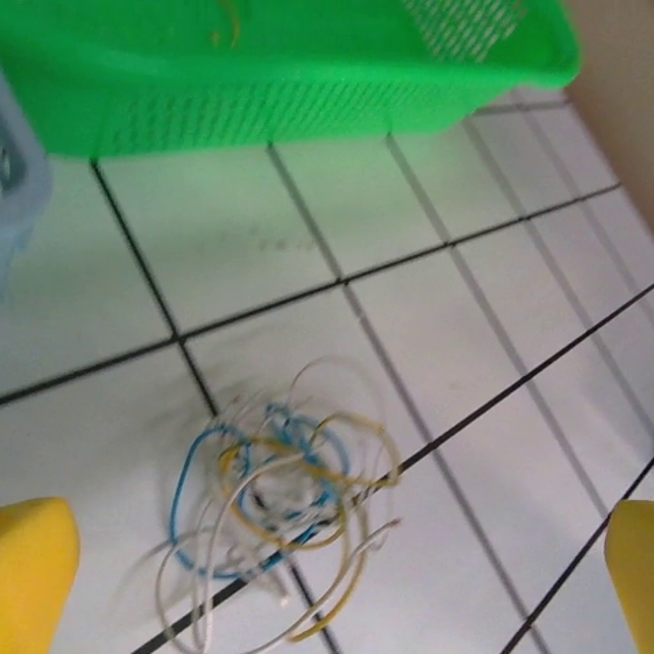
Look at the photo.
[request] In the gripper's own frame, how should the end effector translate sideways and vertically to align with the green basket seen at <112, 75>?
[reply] Left: 6.6 cm / up: 6.9 cm
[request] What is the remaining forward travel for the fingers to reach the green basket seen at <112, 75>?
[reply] ~10.2 cm
